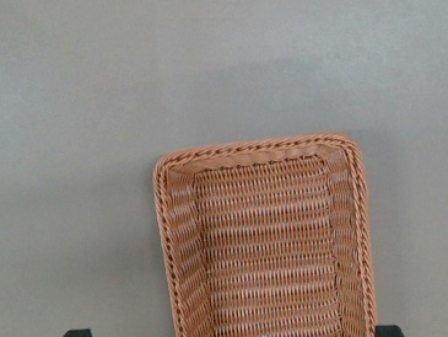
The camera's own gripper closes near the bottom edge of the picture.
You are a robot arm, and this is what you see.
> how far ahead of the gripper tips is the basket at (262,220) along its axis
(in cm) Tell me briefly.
Looks like 43.9 cm.
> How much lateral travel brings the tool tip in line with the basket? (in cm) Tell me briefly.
From here, 0.9 cm to the right.
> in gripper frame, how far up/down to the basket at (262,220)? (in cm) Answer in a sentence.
The gripper should go 6.7 cm down.
